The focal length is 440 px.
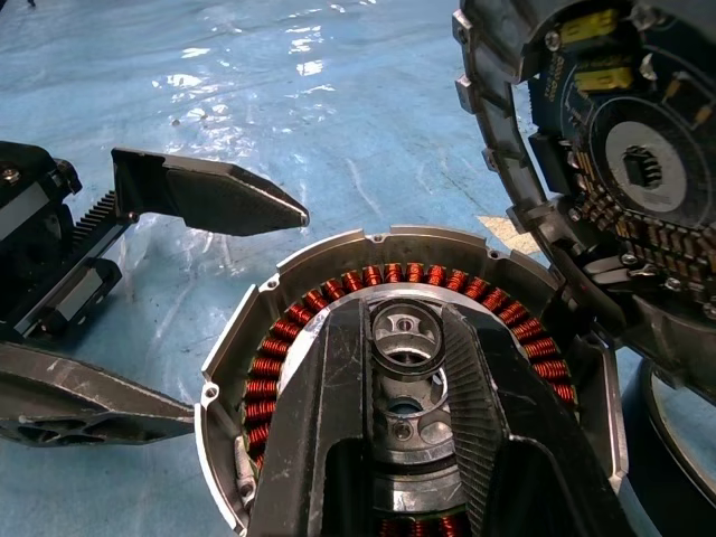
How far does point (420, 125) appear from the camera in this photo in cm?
26.0

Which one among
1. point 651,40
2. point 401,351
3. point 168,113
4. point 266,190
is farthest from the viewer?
point 168,113

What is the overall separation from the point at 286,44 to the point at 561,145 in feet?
1.19

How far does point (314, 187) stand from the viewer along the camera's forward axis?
0.23 meters

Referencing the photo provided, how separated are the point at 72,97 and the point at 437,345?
1.268 feet

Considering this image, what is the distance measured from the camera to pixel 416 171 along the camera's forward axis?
0.23m

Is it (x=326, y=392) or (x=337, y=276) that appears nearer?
(x=326, y=392)

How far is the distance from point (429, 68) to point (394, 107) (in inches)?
2.63

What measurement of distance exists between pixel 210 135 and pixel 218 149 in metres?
0.02

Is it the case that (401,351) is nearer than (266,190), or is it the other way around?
(401,351)

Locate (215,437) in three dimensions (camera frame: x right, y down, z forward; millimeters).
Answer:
(-31, 37, 99)

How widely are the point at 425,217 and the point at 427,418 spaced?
12.1 cm

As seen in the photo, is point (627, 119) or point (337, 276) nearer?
point (627, 119)

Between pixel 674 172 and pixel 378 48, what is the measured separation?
33.7 cm

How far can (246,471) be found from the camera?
96mm

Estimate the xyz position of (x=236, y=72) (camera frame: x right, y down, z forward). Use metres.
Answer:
(-0.094, -0.162, 0.352)

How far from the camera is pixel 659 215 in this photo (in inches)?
2.95

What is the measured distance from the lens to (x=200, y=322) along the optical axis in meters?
0.17

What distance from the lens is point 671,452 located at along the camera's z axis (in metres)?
0.11

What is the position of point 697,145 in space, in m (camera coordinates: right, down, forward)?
(0.048, -0.018, 0.062)

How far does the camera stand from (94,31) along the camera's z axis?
1.573 feet

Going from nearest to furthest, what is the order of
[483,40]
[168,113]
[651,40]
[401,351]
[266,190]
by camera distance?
1. [651,40]
2. [483,40]
3. [401,351]
4. [266,190]
5. [168,113]

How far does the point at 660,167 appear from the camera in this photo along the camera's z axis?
69 mm
